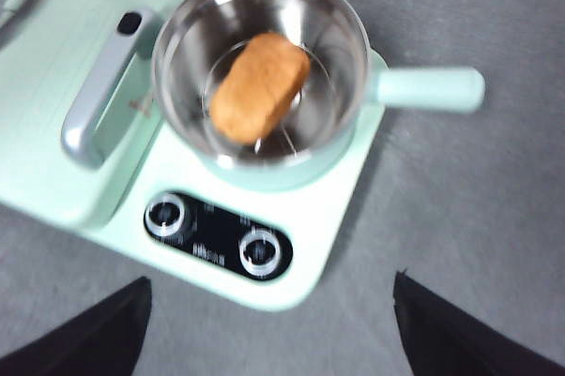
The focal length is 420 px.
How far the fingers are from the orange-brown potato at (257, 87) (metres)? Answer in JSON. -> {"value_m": 0.20}
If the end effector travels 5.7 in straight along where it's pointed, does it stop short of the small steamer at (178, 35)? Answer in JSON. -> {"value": true}
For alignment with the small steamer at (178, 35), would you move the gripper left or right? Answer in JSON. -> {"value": "left"}
